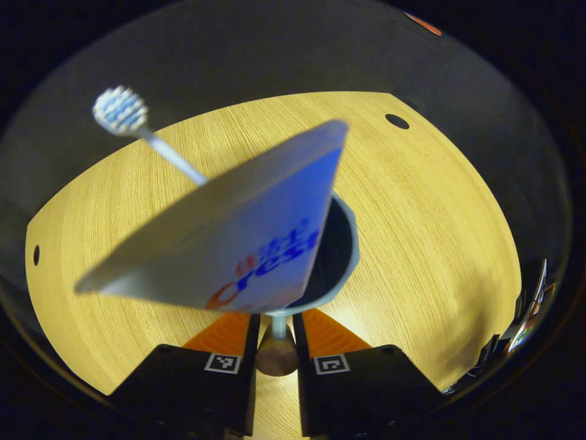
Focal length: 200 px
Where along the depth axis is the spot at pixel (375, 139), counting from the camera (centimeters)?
31.2 cm
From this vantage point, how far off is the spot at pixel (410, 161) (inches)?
12.2 in
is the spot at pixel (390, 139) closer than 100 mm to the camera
No
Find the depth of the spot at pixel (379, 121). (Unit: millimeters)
323 mm
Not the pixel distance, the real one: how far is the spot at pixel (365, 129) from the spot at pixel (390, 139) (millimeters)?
55 mm
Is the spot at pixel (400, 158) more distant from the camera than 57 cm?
No
